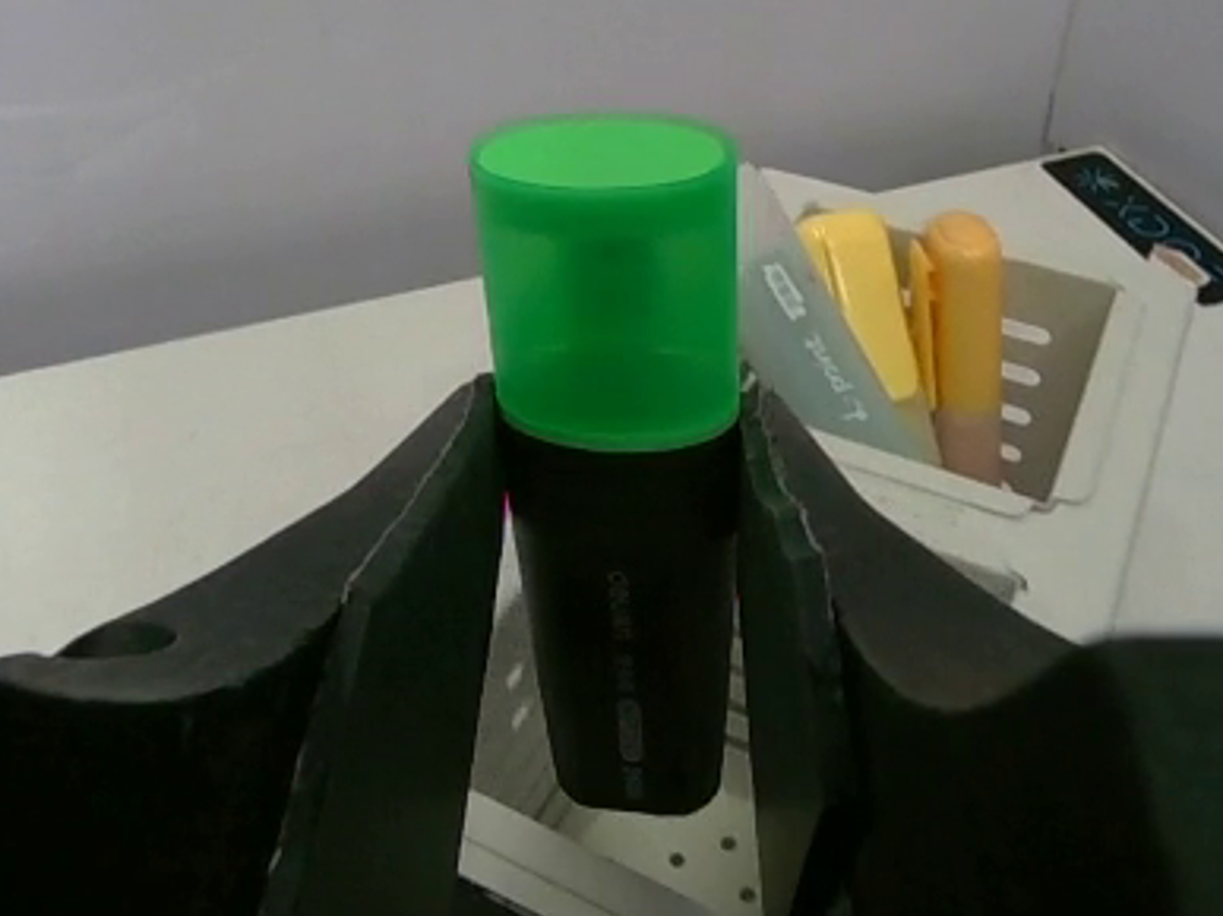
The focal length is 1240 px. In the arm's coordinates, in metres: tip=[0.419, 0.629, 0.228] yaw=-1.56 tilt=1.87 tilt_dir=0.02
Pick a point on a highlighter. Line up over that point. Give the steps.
Highlighter: at (605, 210)
Where the gripper would land: (621, 421)
Gap right in the image: about -0.001 m
Gap up in the image: about -0.018 m (measured parallel to the ground, though from here the point appears above the landing spot)
Image right, in the arm's axes = (cos(yaw), sin(yaw)) = (cos(-1.56), sin(-1.56)) = (0.011, -1.000)
Image up, in the arm's axes = (-sin(yaw), cos(yaw)) = (1.000, 0.011)
Move = gap right * image right + gap up * image up = -0.001 * (0.011, -1.000) + (-0.018) * (1.000, 0.011) = (-0.018, 0.001) m
Goal = tip + move = (0.419, 0.629) + (-0.018, 0.001) = (0.401, 0.630) m
Distance to move = sqrt((-0.018)^2 + 0.001^2) = 0.018 m
Lined up to begin with (within 0.02 m)? 0.018 < 0.02, so yes
